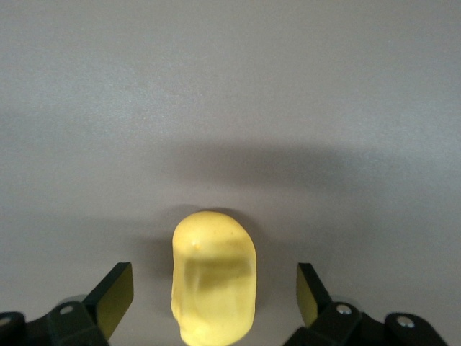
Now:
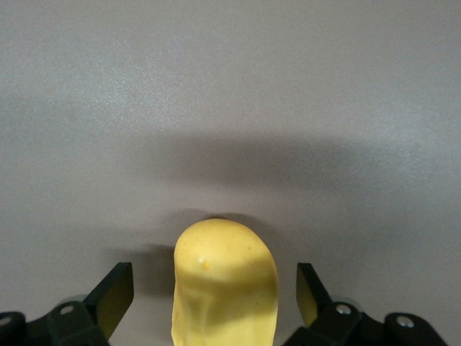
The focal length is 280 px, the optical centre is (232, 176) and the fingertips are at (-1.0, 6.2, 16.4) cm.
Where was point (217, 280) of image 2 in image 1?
[206, 259]
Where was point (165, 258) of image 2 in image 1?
[165, 244]
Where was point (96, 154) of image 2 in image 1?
[107, 160]
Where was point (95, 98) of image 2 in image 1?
[107, 115]
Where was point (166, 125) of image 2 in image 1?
[165, 136]
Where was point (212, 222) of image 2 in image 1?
[203, 213]
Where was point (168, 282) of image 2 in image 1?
[169, 265]
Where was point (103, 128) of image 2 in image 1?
[113, 139]
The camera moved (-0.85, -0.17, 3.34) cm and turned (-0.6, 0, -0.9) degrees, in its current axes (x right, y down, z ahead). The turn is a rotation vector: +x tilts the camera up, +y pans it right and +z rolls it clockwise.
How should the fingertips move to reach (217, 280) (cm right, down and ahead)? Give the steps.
In image 1: (206, 259)
Lens distortion: small
Corrected for the turn = (206, 259) rotated by (0.6, 0, 0.9) degrees = (205, 255)
Disparity in y = 255 - 280 = -25 px
Pixels from centre = 255 - 176 = 79 px
Depth = (focal length × move down - pixels from centre × move ahead) / disparity = (280 × (-0.17) - 79 × 3.34) / (-25) = (-47.6 - 263.86) / (-25) = -311.46 / (-25) = 12.5 cm
Right of the camera = (x - centre x) × depth / focal length = (217 - 232) × 12.5 / 280 = -0.7 cm
Down from the camera = (y - centre y) × depth / focal length = (280 - 176) × 12.5 / 280 = 4.6 cm
From the fingertips = (right, down, depth) - fingertips = (-0.7, 4.6, 12.5) - (-1.0, 6.2, 16.4) = (0.3, -1.6, -3.9) cm
Between the fingers? no
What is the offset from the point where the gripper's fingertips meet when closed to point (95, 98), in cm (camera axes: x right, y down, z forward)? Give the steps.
In image 1: (107, 115)
Lens distortion: small, but the point shifts too little to triangulate reliably
Estimated depth ≈ 14.8 cm
Right of the camera = (x - centre x) × depth / focal length = (95 - 232) × 14.8 / 280 = -7.2 cm
Down from the camera = (y - centre y) × depth / focal length = (98 - 176) × 14.8 / 280 = -4.1 cm
From the fingertips = (right, down, depth) - fingertips = (-7.2, -4.1, 14.8) - (-1.0, 6.2, 16.4) = (-6.2, -10.3, -1.6) cm
Between the fingers? no
